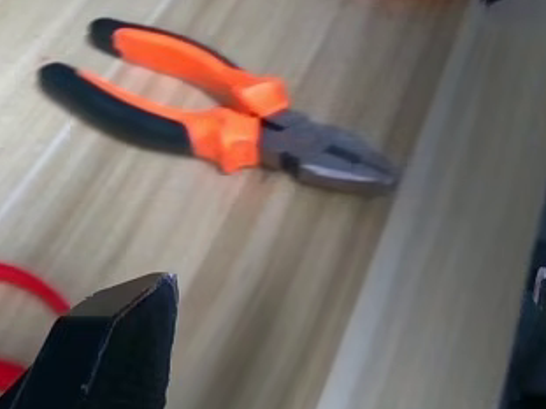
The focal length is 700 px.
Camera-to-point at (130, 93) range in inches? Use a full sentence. By my estimate, the point at (130, 93) is 11.0 inches from the camera.
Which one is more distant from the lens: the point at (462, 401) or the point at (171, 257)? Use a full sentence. Comparing the point at (462, 401) with the point at (171, 257), the object at greater depth is the point at (171, 257).
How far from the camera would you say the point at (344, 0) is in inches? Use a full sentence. In this image, the depth of the point at (344, 0) is roughly 13.4 inches.
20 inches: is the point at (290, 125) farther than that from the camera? no
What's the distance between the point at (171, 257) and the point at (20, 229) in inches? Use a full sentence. The distance separating the point at (171, 257) and the point at (20, 229) is roughly 2.3 inches.
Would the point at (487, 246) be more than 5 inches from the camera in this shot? yes
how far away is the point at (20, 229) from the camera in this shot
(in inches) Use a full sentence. Seen from the camera, the point at (20, 229) lies at a depth of 10.3 inches.
